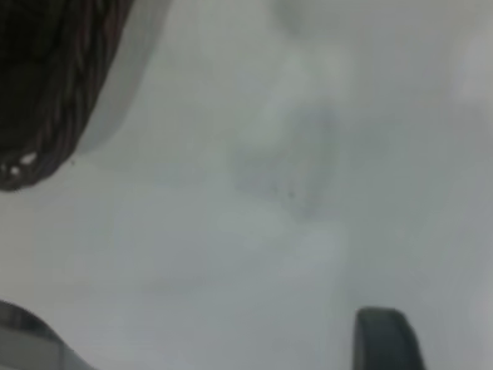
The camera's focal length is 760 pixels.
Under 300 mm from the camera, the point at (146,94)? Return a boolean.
False

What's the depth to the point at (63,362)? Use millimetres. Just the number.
746

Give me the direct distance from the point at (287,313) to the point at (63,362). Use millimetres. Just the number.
407

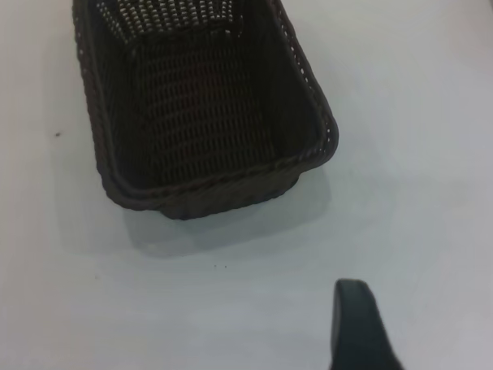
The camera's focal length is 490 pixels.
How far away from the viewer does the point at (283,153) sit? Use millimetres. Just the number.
493

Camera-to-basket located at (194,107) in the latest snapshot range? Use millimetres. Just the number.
534

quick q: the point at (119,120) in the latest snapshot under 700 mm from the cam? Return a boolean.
True

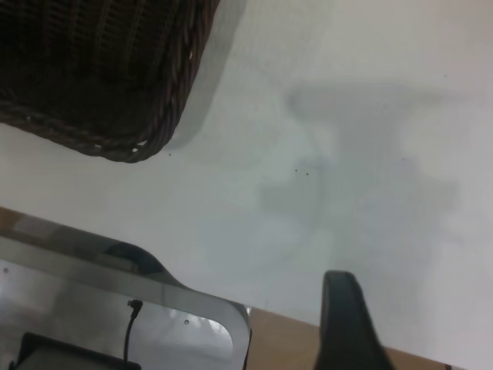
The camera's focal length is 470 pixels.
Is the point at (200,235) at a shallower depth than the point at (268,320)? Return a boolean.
True

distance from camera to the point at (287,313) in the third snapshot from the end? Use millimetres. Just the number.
407

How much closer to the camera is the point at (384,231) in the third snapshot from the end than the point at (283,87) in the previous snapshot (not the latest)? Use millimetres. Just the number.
67

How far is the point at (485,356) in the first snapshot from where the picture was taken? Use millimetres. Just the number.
411

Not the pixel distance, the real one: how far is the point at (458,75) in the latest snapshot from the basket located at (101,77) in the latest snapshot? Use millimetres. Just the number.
275

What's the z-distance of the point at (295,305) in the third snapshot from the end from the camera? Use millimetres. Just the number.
406

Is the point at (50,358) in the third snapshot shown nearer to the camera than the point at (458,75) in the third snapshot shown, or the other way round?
point at (458,75) in the third snapshot shown

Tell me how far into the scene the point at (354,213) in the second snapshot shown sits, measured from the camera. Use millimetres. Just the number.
476

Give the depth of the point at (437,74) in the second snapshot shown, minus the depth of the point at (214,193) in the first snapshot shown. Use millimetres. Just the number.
177

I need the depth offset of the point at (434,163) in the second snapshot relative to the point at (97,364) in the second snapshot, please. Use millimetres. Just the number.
107

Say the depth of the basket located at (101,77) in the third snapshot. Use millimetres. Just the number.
366

